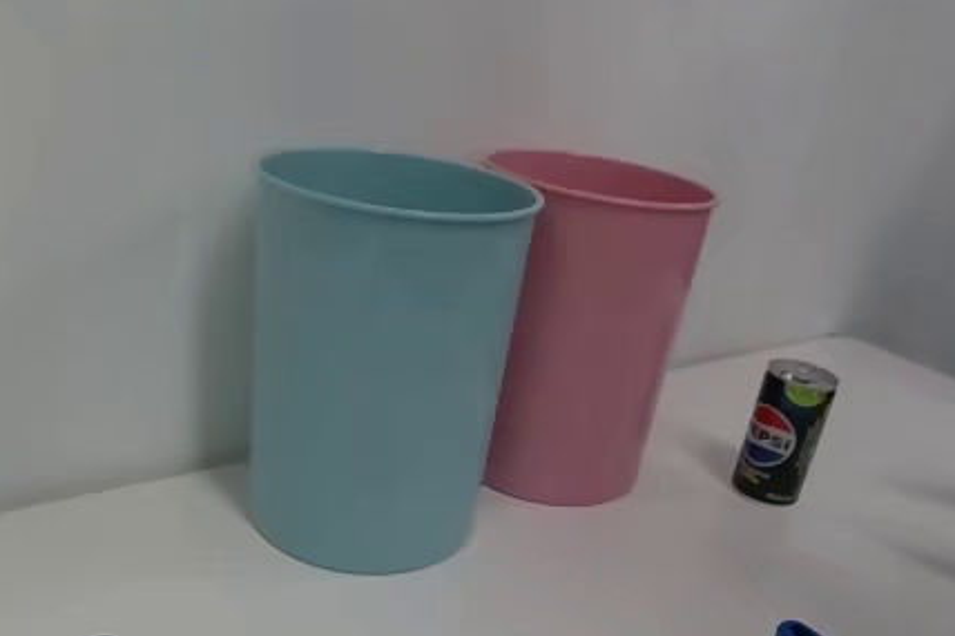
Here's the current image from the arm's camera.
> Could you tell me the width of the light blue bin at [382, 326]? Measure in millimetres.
140 millimetres
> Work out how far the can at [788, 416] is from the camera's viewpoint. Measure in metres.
0.628 metres
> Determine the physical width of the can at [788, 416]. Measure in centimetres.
5.0 centimetres
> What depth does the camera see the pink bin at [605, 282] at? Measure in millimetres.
549 millimetres
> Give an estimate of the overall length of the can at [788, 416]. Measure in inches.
4.3 inches
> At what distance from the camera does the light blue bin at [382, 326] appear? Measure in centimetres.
44.7 centimetres
